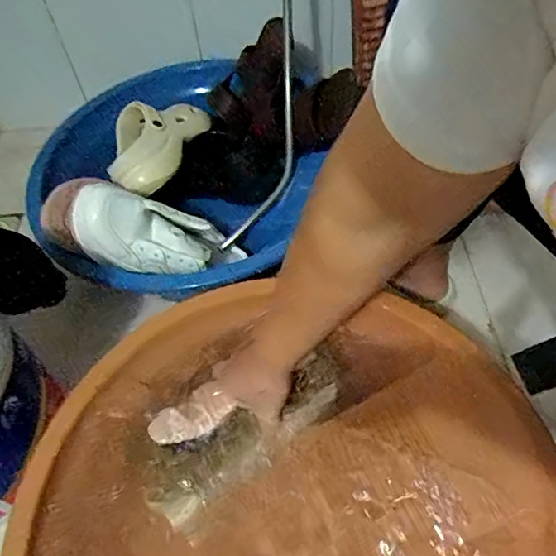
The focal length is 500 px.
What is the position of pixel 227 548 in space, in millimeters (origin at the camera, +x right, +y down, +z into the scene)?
(-47, 257, 474)

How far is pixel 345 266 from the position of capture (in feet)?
1.137

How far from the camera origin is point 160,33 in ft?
3.495

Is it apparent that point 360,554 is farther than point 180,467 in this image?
No

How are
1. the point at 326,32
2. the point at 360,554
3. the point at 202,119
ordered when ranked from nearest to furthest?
the point at 360,554
the point at 202,119
the point at 326,32

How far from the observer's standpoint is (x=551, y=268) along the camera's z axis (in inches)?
28.81

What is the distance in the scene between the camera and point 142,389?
549 mm

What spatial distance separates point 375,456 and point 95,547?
0.277m

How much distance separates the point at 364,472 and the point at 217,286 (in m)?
0.264

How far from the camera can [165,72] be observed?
34.34 inches

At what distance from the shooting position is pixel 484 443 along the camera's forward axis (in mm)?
469

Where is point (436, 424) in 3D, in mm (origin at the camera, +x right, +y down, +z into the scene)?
(157, 145, 493)

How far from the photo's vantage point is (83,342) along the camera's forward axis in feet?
2.003

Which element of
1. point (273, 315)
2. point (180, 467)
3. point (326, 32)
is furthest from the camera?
point (326, 32)

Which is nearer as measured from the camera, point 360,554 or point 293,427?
point 360,554

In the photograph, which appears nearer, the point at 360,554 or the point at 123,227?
the point at 360,554

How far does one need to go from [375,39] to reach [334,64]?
0.193 metres

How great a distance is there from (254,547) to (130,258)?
1.181 feet

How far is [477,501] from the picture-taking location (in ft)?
1.462

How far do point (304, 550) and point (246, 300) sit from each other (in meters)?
0.266

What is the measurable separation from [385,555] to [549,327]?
0.444 meters

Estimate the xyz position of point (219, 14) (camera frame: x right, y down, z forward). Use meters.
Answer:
(-0.120, -0.543, 1.022)

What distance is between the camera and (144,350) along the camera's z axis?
1.845 ft
